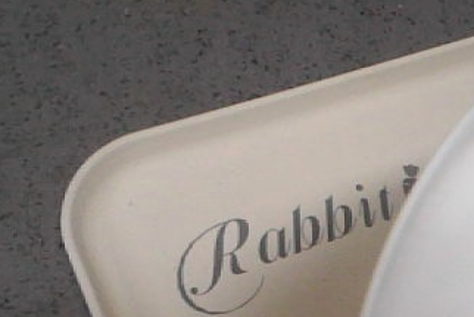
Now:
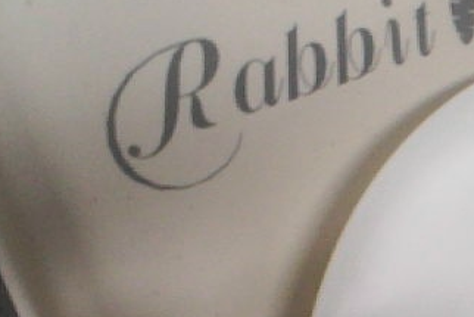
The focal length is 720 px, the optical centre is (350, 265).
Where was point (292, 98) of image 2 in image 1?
[297, 252]
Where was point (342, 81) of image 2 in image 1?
[330, 239]
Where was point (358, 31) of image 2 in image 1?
[340, 207]
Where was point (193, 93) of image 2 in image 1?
[232, 253]
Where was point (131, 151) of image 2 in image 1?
[192, 291]
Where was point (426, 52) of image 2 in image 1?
[387, 218]
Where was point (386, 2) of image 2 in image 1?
[359, 187]
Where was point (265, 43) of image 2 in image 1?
[279, 219]
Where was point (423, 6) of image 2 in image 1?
[384, 188]
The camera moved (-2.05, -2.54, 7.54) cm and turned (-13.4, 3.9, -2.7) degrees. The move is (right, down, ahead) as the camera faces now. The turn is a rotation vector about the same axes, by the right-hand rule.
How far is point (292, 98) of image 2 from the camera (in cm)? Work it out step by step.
Same point in image 1: (297, 252)
Lens distortion: small
Without the rotation = (297, 252) rotated by (13.4, -3.9, 2.7) degrees = (249, 75)
Shift in x = 249 − 292 = -43 px
Pixels from centre = 249 − 350 = -101 px
Depth = (focal length × move right − pixels from centre × move ahead) / shift = (720 × (-2.05) − (-101) × 7.54) / (-43) = (-1476 − (-761.54)) / (-43) = -714.46 / (-43) = 16.6 cm
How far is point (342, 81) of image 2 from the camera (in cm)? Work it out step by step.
Same point in image 1: (330, 239)
Lens distortion: small
Without the rotation = (330, 239) rotated by (13.4, -3.9, 2.7) degrees = (284, 63)
Shift in x = 284 − 342 = -58 px
Pixels from centre = 284 − 350 = -66 px
Depth = (focal length × move right − pixels from centre × move ahead) / shift = (720 × (-2.05) − (-66) × 7.54) / (-58) = (-1476 − (-497.64)) / (-58) = -978.36 / (-58) = 16.9 cm
